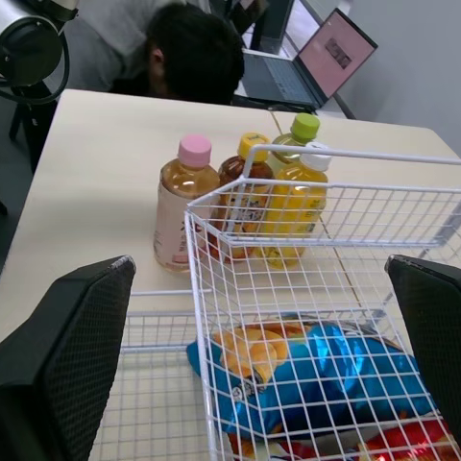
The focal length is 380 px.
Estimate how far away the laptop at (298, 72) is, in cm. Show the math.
Actual size ≈ 42.5 cm
Endpoints: (249, 96), (369, 38)
Size in the image = √((369 - 249)² + (96 - 38)²) = 133 px
Depth = focal length × actual size / size in the image = 380 × 42.5 / 133 = 121.4 cm
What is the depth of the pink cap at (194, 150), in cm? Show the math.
Actual size ≈ 3.0 cm
Endpoints: (179, 150), (210, 150)
Size in the image = 210 - 179 = 31 px
Depth = focal length × actual size / size in the image = 380 × 3.0 / 31 = 36.8 cm
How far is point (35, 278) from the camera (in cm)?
39.5
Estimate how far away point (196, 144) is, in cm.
35.6
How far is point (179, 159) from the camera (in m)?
0.369
